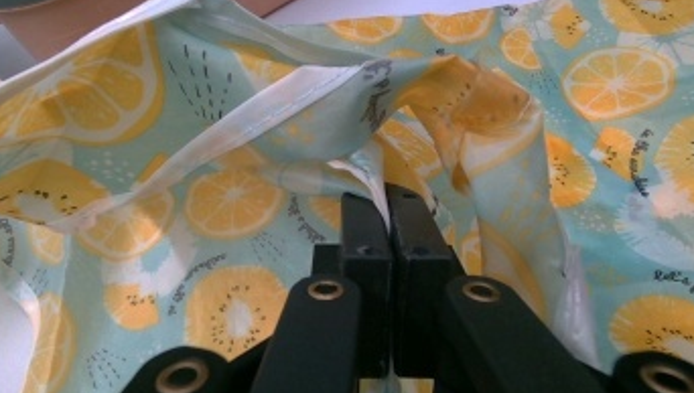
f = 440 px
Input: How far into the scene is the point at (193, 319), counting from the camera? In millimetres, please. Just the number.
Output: 173
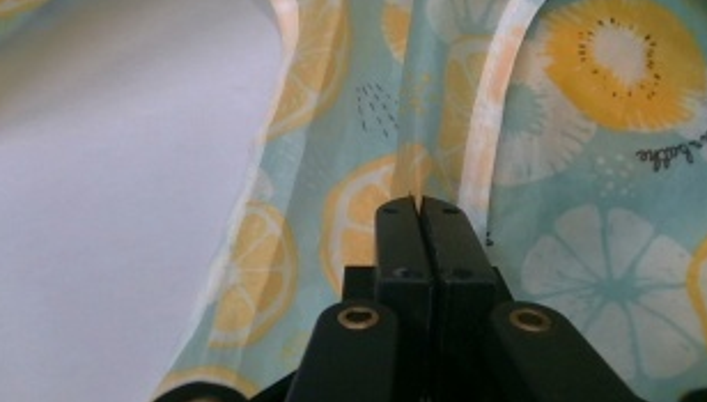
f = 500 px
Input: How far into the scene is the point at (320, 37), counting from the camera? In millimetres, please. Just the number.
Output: 130
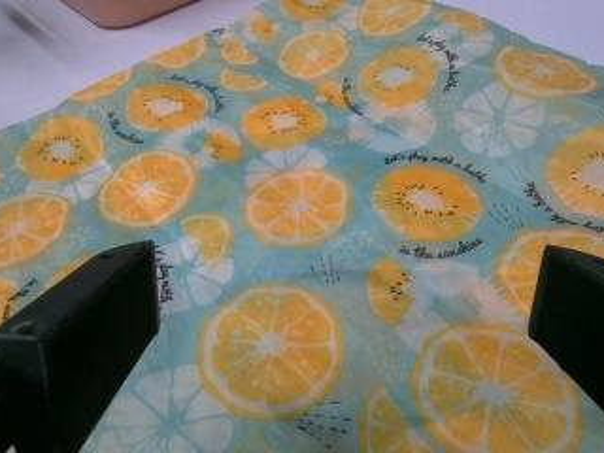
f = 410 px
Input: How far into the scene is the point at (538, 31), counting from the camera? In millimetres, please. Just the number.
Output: 289
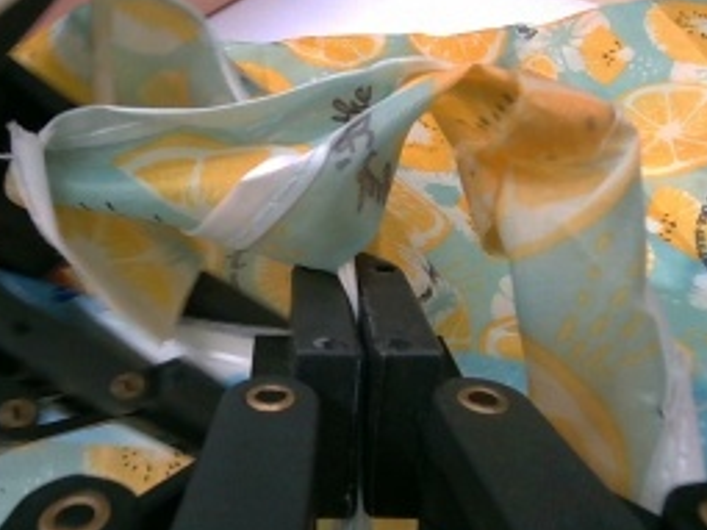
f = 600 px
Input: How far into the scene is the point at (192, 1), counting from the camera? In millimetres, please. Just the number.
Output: 310
